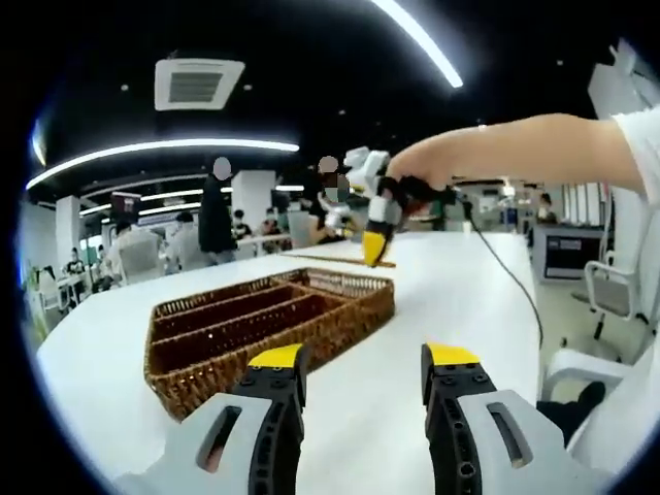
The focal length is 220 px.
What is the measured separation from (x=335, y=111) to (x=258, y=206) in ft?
8.011

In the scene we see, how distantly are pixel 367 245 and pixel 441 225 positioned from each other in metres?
1.771

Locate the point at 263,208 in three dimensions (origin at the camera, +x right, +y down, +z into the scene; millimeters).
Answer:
(-1855, -943, 4150)

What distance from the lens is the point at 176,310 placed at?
11.01 inches

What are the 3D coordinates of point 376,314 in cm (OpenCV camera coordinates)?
(3.1, 8.1, 29.0)

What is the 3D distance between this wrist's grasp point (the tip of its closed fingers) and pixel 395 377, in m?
0.097

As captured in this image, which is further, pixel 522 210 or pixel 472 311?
pixel 522 210

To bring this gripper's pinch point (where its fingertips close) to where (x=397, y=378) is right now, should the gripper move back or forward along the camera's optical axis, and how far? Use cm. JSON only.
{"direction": "forward", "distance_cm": 5.6}

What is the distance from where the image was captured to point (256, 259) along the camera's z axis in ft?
3.288

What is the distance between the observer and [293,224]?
172.1 centimetres

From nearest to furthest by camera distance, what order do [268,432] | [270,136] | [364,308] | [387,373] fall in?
[268,432], [387,373], [364,308], [270,136]

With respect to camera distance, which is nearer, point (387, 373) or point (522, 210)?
point (387, 373)

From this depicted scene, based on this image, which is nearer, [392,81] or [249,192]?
[392,81]

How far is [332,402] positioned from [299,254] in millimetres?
943

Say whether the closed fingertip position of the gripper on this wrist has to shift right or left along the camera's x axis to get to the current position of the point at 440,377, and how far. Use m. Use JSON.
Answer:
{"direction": "right", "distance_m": 0.039}

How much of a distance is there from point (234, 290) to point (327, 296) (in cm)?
20.2

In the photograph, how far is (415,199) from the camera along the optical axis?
283mm

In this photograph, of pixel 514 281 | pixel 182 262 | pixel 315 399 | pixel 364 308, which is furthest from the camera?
pixel 182 262

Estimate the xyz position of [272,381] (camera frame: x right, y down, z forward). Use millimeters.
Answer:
(-34, 53, 76)

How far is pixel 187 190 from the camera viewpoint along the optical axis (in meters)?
3.458

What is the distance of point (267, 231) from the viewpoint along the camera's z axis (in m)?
3.128

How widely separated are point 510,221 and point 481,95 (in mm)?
2451

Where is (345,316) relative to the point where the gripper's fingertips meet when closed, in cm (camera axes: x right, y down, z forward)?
(-0.7, 2.1, 12.3)

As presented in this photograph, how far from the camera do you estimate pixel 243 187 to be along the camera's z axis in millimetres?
3836

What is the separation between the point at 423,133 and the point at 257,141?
2.837 meters

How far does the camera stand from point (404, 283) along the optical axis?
0.473 meters

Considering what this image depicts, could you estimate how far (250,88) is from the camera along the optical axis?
1.747m
